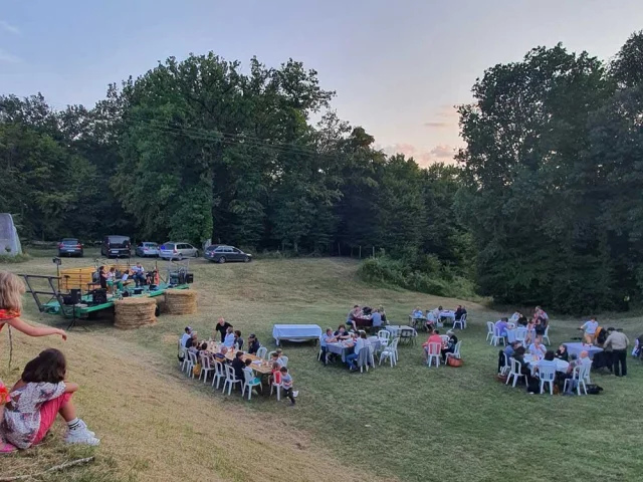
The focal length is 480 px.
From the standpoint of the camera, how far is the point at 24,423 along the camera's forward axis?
189 inches

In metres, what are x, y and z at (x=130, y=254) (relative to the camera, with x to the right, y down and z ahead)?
(-13.76, 0.97, 34.34)

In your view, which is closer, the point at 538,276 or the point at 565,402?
the point at 565,402

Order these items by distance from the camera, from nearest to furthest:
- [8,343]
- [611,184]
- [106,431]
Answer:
[106,431] → [8,343] → [611,184]

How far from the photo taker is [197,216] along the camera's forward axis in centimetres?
3875

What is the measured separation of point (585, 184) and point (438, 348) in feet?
49.7

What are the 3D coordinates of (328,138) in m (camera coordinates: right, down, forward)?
(0.62, -9.77, 45.34)

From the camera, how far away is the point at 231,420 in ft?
31.0

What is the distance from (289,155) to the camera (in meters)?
44.2

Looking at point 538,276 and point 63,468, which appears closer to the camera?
point 63,468

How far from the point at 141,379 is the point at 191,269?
20.3 m

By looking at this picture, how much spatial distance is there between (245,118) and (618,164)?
29.3 meters

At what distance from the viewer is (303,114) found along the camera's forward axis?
46062 mm

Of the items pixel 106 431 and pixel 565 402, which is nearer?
pixel 106 431

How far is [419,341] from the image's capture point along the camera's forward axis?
56.6ft

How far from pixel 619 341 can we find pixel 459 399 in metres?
5.44

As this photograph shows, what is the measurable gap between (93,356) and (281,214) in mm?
32858

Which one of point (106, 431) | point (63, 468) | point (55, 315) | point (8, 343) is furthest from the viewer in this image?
point (55, 315)

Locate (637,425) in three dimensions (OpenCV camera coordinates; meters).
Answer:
(6.12, 3.57, 9.26)

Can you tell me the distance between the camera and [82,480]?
14.7 feet

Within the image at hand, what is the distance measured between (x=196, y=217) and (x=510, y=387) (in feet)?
102

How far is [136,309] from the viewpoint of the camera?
1741 centimetres

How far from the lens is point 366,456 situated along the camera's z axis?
27.0 ft
